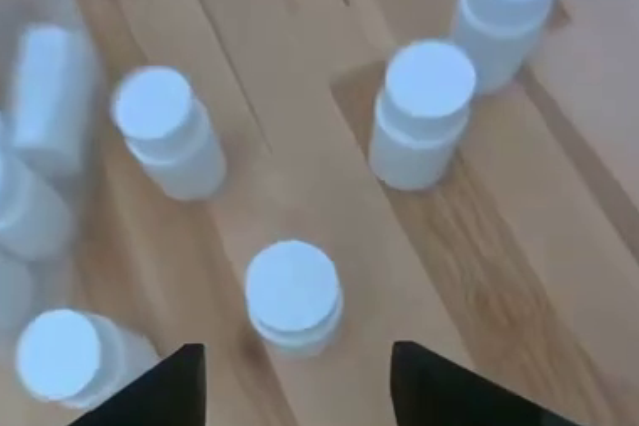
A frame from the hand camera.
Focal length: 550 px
<question>In this image, is the white cap at (427, 91) narrower than 3 inches?</question>
<answer>Yes</answer>
